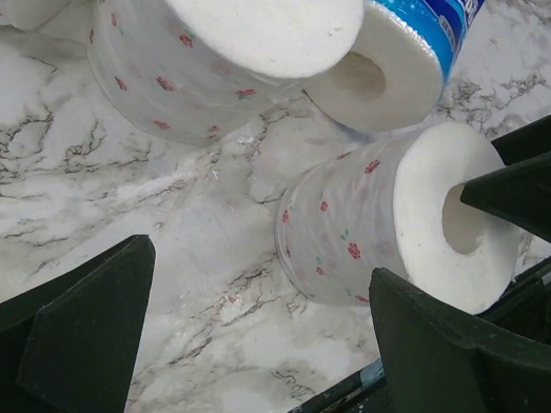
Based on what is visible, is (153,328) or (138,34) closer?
(138,34)

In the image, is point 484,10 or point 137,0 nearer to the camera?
point 137,0

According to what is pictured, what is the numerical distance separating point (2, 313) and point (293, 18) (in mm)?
154

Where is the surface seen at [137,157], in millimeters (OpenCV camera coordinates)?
(-84, -30, 251)

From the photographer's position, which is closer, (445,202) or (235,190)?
(445,202)

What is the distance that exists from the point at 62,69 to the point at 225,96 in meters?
0.112

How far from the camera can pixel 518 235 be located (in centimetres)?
25.1

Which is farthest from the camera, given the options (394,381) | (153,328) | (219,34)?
(153,328)

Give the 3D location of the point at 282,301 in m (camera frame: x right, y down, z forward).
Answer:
(0.005, 0.068, 0.291)

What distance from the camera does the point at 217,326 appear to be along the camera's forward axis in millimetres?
265

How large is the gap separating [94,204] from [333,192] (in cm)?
13.7

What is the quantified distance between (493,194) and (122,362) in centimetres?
19.0

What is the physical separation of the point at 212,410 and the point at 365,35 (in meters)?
0.250

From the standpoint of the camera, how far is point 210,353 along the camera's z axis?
0.260 meters

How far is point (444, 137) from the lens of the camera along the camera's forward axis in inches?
8.74

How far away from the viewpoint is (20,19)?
196 mm

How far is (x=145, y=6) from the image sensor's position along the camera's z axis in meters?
0.162

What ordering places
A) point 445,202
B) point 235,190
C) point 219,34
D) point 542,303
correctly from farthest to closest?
point 542,303, point 235,190, point 445,202, point 219,34

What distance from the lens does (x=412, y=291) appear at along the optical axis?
115 millimetres

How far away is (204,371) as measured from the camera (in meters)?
0.256

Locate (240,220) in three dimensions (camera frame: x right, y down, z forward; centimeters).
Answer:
(-2.4, 1.0, 28.2)

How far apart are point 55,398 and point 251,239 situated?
0.676 ft

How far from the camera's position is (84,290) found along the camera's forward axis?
10.2cm
